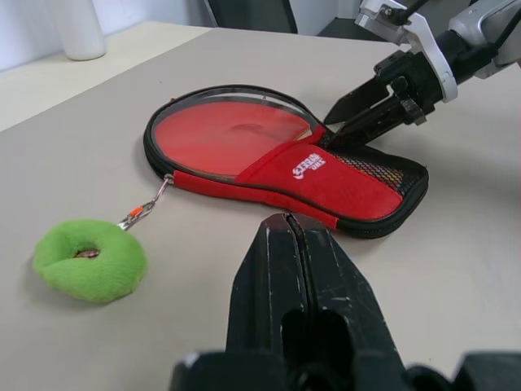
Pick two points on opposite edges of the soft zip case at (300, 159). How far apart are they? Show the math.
Real span ~ 27.9 cm
Edges: (151, 118), (424, 193)
Span in pixels = sqrt((424 - 151)**2 + (193 - 118)**2) = 283 px
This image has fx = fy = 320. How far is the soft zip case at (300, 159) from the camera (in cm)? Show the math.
Distance = focal length * real span / span in pixels = 320 * 27.9 / 283 = 31.5 cm
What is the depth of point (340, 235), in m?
0.238
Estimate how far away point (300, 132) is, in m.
0.336
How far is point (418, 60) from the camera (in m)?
0.262
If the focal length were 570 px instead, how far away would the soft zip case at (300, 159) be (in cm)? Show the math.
Distance = focal length * real span / span in pixels = 570 * 27.9 / 283 = 56.2 cm
